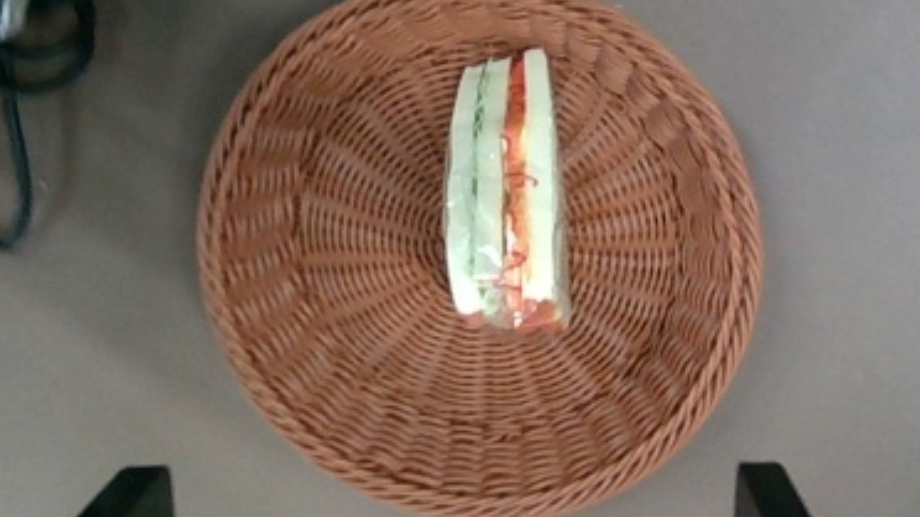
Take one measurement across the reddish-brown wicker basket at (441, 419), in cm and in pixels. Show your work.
Actual size ≈ 29.2 cm
Edge pixels: (199, 248), (760, 248)
Size in the image = 760 − 199 = 561 px
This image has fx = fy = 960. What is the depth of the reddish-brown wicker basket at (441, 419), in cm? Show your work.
Distance from the camera = focal length × actual size ÷ size in the image = 960 × 29.2 ÷ 561 = 50.0 cm
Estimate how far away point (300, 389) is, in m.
0.532
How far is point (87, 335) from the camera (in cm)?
57.4
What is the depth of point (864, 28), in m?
0.516
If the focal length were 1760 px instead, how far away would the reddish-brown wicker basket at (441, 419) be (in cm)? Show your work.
Distance from the camera = focal length × actual size ÷ size in the image = 1760 × 29.2 ÷ 561 = 91.6 cm
